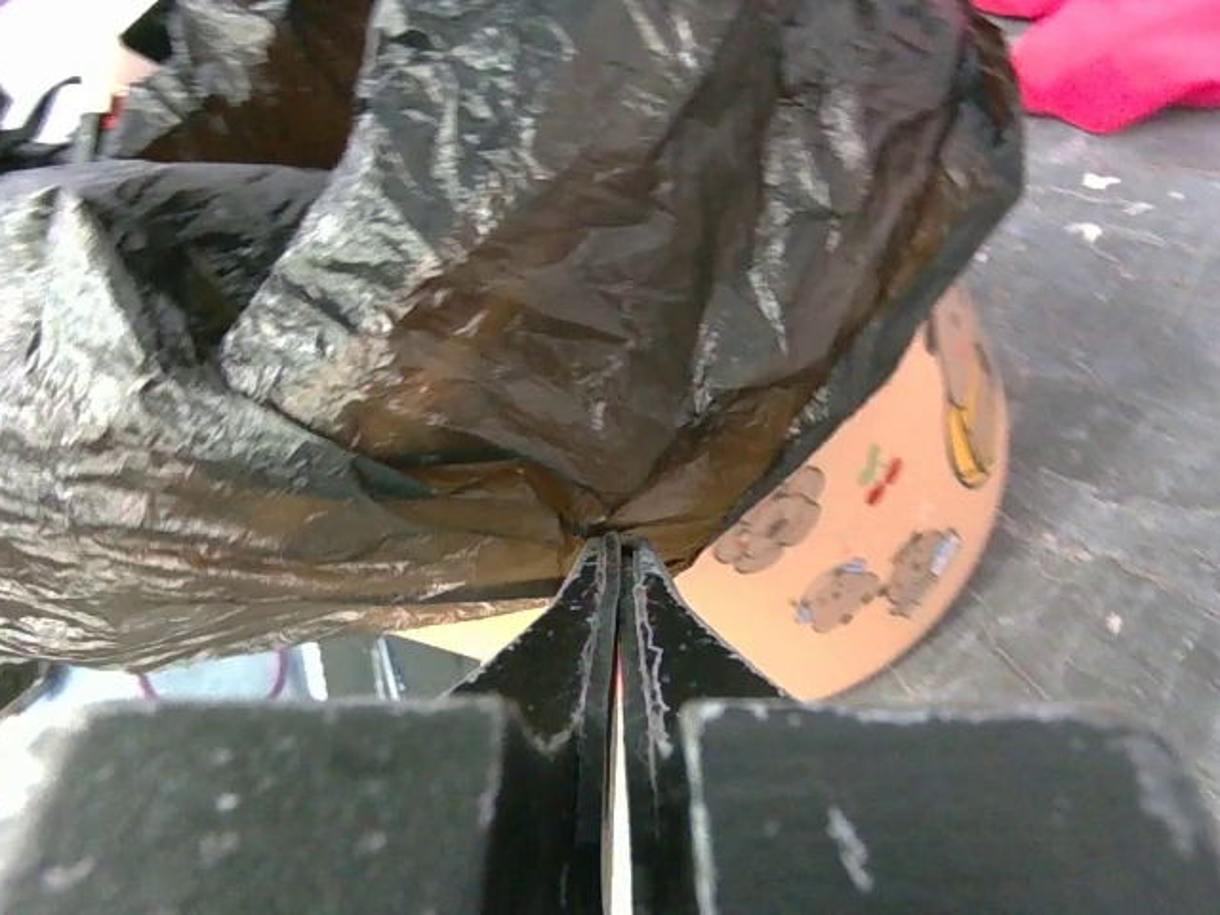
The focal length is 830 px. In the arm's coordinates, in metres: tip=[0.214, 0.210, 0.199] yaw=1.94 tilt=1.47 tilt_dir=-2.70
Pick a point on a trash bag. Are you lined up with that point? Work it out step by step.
Trash bag: pixel (286, 405)
Going straight down, the gripper lands at: (619, 552)
Error right in the picture ≈ -0.012 m
Error up in the picture ≈ 0.002 m
Picture right, in the arm's axes = (cos(yaw), sin(yaw)) = (cos(1.94), sin(1.94)) = (-0.361, 0.933)
Picture up, in the arm's axes = (-sin(yaw), cos(yaw)) = (-0.933, -0.361)
Move = error right × picture right + error up × picture up = -0.012 × (-0.361, 0.933) + 0.002 × (-0.933, -0.361) = (0.002, -0.012) m
Target = tip + move = (0.214, 0.210) + (0.002, -0.012) = (0.216, 0.198) m
Distance to move = √(0.002² + (-0.012)²) = 0.012 m
Lined up (within 0.02 m)? 0.012 < 0.02, so yes
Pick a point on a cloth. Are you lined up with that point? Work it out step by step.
Cloth: pixel (1118, 58)
Going straight down, the gripper lands at: (619, 552)
Error right in the picture ≈ 0.129 m
Error up in the picture ≈ 0.240 m
Picture right, in the arm's axes = (cos(yaw), sin(yaw)) = (cos(1.94), sin(1.94)) = (-0.361, 0.933)
Picture up, in the arm's axes = (-sin(yaw), cos(yaw)) = (-0.933, -0.361)
Move = error right × picture right + error up × picture up = 0.129 × (-0.361, 0.933) + 0.240 × (-0.933, -0.361) = (-0.270, 0.034) m
Target = tip + move = (0.214, 0.210) + (-0.270, 0.034) = (-0.056, 0.244) m
Distance to move = √((-0.270)² + 0.034²) = 0.272 m
Lined up (within 0.02 m)? 0.272 ≥ 0.02, so no
